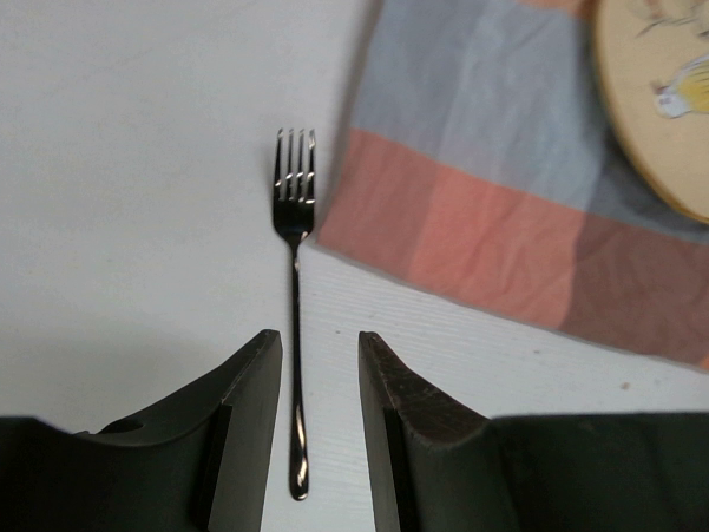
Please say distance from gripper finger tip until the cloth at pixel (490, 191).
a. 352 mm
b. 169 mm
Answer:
b
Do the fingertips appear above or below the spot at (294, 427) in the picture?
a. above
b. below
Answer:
a
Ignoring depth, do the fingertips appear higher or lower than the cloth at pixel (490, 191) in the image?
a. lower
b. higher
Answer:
a
